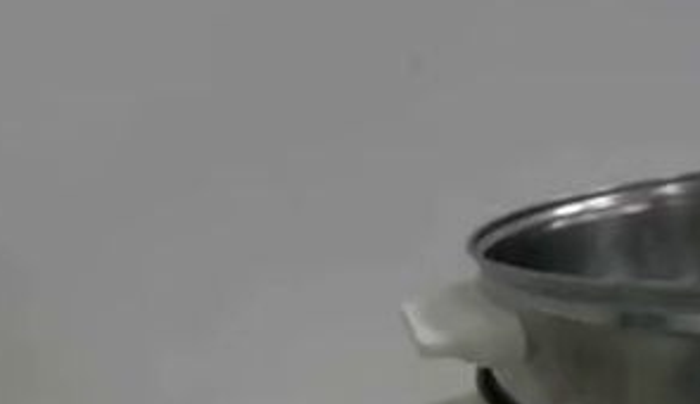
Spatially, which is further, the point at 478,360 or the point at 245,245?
the point at 245,245

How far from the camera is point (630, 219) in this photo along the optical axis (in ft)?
1.675

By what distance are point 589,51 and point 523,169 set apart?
0.377 feet

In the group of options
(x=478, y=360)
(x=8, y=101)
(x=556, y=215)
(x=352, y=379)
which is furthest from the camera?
(x=352, y=379)

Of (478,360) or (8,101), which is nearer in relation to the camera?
(478,360)

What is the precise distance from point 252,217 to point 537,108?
0.269m

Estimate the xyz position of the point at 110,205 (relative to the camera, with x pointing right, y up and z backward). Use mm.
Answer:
(-219, -2, -693)

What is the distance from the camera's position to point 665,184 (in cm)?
52.4

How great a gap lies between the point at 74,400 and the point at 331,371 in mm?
246

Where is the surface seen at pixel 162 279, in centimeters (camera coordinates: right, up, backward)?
(-17.4, -7.1, -70.6)

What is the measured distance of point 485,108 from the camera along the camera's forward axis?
73.2 centimetres

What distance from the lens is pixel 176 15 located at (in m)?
0.687

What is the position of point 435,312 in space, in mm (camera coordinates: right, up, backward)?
(40, -54, -390)

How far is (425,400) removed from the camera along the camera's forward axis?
752 millimetres

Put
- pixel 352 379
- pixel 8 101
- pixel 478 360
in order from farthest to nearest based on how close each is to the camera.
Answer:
pixel 352 379 → pixel 8 101 → pixel 478 360

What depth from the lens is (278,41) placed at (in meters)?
0.701

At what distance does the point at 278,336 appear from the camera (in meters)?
0.726

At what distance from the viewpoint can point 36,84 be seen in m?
0.675

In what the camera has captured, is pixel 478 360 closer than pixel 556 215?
Yes

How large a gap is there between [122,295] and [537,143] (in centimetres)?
39.9

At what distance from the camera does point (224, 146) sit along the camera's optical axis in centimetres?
70.3

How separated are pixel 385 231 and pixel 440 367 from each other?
0.139 metres

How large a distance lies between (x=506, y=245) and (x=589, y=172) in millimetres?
322
